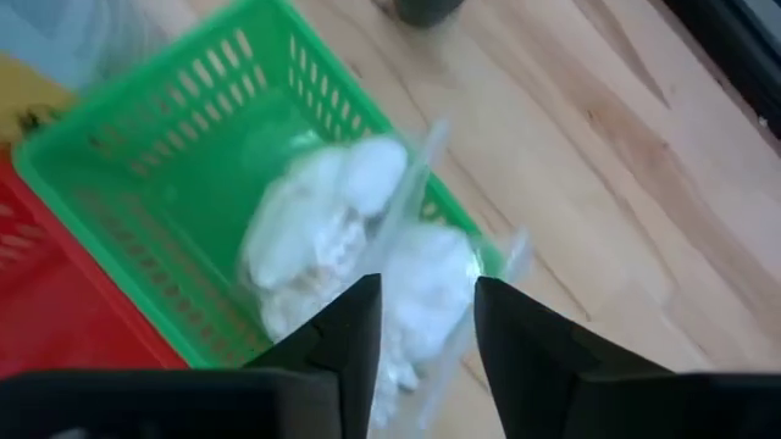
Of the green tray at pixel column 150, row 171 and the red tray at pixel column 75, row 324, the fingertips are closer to the green tray.
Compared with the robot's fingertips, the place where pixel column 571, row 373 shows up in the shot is lower.
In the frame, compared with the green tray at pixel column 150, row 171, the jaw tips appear lower.
